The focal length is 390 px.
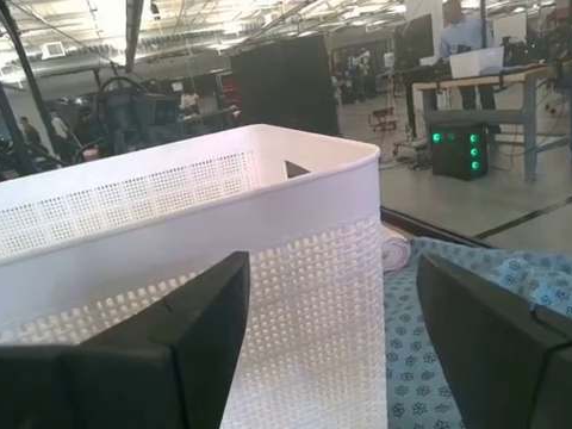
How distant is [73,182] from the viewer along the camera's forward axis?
1.223ft

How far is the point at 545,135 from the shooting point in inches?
140.02

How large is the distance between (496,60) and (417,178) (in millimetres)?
1287

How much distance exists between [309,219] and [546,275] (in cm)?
30.5

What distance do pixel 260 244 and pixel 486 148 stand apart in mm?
4006

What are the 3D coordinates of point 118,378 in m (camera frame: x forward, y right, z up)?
(0.051, -0.022, -0.021)

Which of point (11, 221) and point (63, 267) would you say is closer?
point (63, 267)

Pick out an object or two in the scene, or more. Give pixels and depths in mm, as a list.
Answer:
- blue-green patterned cloth (561, 288): 311 mm

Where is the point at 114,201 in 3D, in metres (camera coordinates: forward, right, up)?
(0.389, -0.169, 0.013)

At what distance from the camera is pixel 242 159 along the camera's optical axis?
418 millimetres

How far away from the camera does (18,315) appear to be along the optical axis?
0.416 ft

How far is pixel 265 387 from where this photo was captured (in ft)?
0.574

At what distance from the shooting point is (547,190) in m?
2.980

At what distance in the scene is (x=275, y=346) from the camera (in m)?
0.169

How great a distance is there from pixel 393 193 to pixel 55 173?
358.2 cm

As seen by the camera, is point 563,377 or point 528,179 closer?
point 563,377

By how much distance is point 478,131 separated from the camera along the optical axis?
3531mm

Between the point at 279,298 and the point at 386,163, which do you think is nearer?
the point at 279,298
